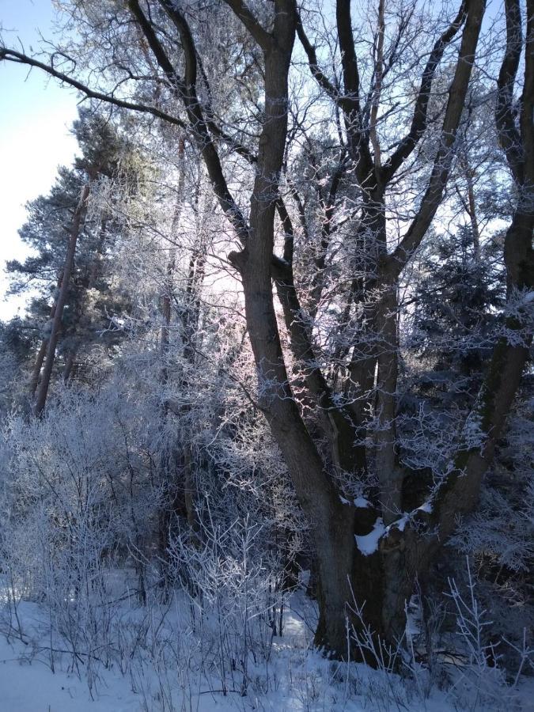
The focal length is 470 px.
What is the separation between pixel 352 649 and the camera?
5.68 metres

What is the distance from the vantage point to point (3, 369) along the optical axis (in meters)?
20.8

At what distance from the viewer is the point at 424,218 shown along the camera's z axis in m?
5.91

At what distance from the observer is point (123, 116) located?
28.5ft

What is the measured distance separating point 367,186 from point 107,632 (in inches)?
263

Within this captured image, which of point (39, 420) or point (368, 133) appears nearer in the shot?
point (368, 133)

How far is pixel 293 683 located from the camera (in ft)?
15.7

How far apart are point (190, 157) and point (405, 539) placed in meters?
6.87

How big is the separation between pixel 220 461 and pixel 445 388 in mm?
4297

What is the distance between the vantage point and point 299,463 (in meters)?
5.93

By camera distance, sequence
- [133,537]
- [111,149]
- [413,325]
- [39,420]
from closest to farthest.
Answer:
1. [413,325]
2. [133,537]
3. [39,420]
4. [111,149]

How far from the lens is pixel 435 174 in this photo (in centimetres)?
583

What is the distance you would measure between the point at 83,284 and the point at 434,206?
51.5 feet

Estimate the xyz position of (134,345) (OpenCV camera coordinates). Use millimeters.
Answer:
(-2683, -216, 9562)

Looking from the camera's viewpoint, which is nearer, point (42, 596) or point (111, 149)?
point (42, 596)

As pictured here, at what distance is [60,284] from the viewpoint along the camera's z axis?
60.6 ft

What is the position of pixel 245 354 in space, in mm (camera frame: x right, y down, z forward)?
(-349, -32, 7742)

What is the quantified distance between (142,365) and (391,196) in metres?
5.60

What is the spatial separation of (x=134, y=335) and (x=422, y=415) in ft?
16.5

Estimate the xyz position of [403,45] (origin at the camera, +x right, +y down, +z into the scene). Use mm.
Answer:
(1873, -4250, 6484)

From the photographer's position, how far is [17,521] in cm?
912

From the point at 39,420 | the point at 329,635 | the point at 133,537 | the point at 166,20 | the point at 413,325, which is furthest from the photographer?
the point at 39,420
